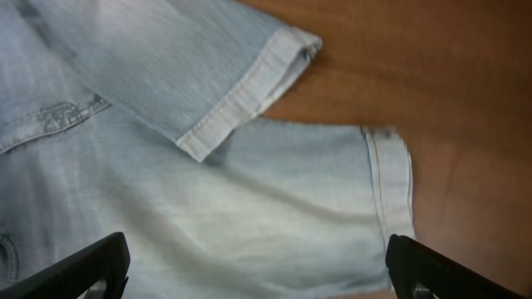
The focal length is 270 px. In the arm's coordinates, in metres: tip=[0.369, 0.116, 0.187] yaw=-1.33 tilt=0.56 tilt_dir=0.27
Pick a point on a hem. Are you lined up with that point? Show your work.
Hem: at (293, 46)
Going straight down, the gripper lands at: (268, 205)
Gap right in the picture ≈ 0.028 m
Gap up in the picture ≈ 0.182 m
Picture right, in the arm's axes = (cos(yaw), sin(yaw)) = (cos(-1.33), sin(-1.33)) = (0.238, -0.971)
Picture up, in the arm's axes = (-sin(yaw), cos(yaw)) = (0.971, 0.238)
Move = gap right × picture right + gap up × picture up = 0.028 × (0.238, -0.971) + 0.182 × (0.971, 0.238) = (0.183, 0.016) m
Goal = tip + move = (0.369, 0.116) + (0.183, 0.016) = (0.552, 0.132) m
Distance to move = √(0.183² + 0.016²) = 0.184 m
Lined up (within 0.02 m)? 0.184 ≥ 0.02, so no
